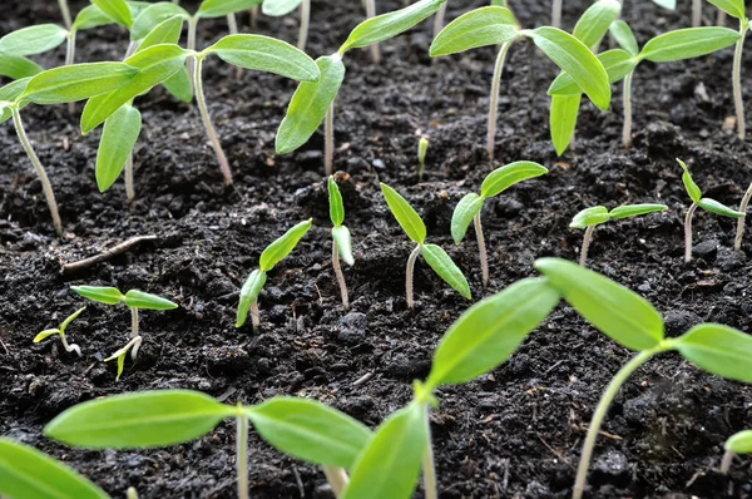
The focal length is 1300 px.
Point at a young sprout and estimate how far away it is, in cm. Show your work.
Pixel: (505, 36)
Opposite edges: (443, 30), (607, 79)
Apparent size = sqrt((607 - 443)^2 + (79 - 30)^2) = 171 px
Physical size: about 4.0 cm
Depth = focal length * physical size / apparent size = 1300 * 4.0 / 171 = 30.4 cm
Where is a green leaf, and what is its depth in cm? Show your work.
Pixel: (139, 420)
Opposite edges: (44, 430), (235, 410)
Apparent size = sqrt((235 - 44)^2 + (430 - 410)^2) = 192 px
Physical size: about 3.4 cm
Depth = focal length * physical size / apparent size = 1300 * 3.4 / 192 = 23.0 cm
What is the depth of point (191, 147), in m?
0.356
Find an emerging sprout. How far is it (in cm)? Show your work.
Pixel: (421, 247)
Opposite edges: (382, 183), (468, 299)
Apparent size = sqrt((468 - 382)^2 + (299 - 183)^2) = 144 px
Physical size: about 3.2 cm
Depth = focal length * physical size / apparent size = 1300 * 3.2 / 144 = 28.9 cm
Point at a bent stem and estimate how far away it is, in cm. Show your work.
Pixel: (39, 171)
Opposite edges: (13, 108), (62, 235)
Apparent size = sqrt((62 - 13)^2 + (235 - 108)^2) = 136 px
Physical size: about 3.4 cm
Depth = focal length * physical size / apparent size = 1300 * 3.4 / 136 = 32.5 cm
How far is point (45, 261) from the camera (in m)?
0.316
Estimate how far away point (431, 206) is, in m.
0.329
